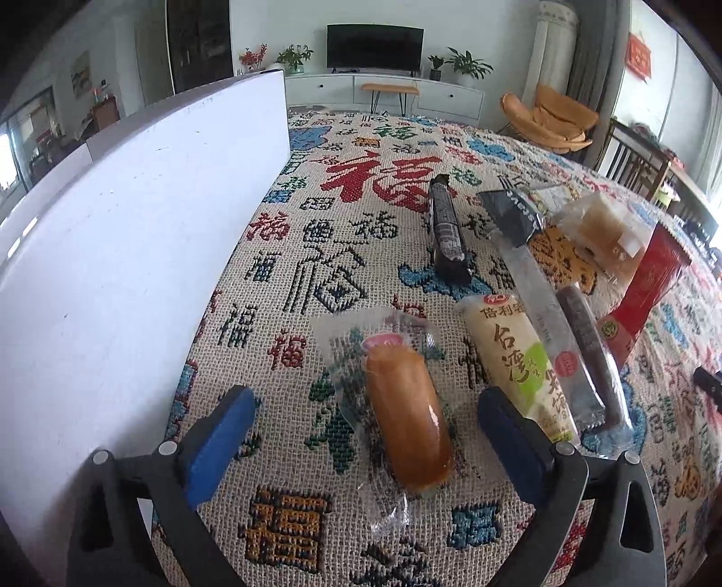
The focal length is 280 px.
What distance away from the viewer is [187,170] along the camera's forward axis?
9.7 cm

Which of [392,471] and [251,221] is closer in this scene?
[392,471]

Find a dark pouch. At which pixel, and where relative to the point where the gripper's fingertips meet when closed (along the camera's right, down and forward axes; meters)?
(512,210), offset (0.097, -0.100, 0.025)

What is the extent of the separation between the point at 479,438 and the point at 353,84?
269.2cm

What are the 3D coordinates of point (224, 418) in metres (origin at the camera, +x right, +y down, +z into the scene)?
(-0.048, 0.036, 0.080)

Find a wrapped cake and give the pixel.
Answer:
(605, 230)

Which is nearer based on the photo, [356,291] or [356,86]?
[356,291]

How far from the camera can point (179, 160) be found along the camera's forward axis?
9.0cm

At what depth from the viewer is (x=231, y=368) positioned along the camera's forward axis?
0.118m

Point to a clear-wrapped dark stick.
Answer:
(582, 343)

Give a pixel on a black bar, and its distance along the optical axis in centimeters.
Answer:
(445, 230), 15.1 centimeters

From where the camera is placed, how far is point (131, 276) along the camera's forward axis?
0.075 meters

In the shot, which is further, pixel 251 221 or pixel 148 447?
pixel 251 221

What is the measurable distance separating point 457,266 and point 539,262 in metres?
0.089

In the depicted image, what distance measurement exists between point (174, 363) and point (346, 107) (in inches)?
105.37

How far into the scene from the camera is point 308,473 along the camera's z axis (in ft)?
0.306

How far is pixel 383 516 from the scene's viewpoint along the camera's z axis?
8.4 centimetres

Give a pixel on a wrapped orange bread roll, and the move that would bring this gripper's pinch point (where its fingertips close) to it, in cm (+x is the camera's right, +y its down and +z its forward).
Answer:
[406,416], offset (1.5, 0.2, -3.8)

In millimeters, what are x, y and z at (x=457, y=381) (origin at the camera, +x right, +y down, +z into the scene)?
(42, 32, 119)

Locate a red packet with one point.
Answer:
(645, 289)

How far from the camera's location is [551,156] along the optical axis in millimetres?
360

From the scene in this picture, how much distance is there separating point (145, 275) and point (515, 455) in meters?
0.147

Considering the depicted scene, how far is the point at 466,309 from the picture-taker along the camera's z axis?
135 millimetres
